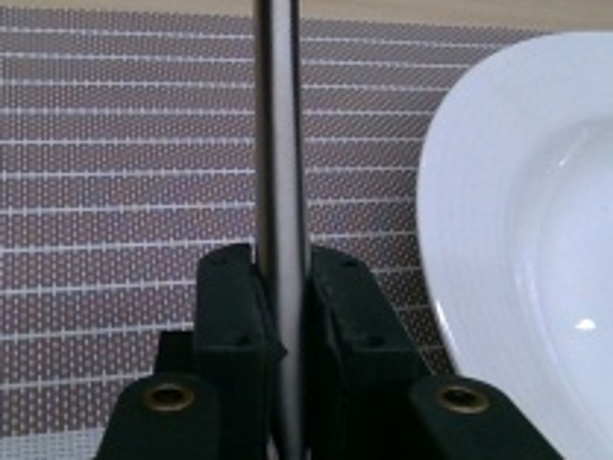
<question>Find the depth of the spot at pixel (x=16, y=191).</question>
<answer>Roughly 17.0 cm from the viewpoint.</answer>
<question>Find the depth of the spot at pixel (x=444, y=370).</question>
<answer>The depth is 17.4 cm.</answer>
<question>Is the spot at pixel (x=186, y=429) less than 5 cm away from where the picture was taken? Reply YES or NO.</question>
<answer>NO</answer>
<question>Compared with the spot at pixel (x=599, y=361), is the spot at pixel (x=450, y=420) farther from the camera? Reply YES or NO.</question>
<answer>NO</answer>
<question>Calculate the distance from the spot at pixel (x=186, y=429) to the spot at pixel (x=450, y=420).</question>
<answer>About 2.8 cm.</answer>
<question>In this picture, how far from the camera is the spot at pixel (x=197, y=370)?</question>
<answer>It's about 7.6 cm away.</answer>
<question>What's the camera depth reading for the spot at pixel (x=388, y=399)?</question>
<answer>7.9 cm.</answer>
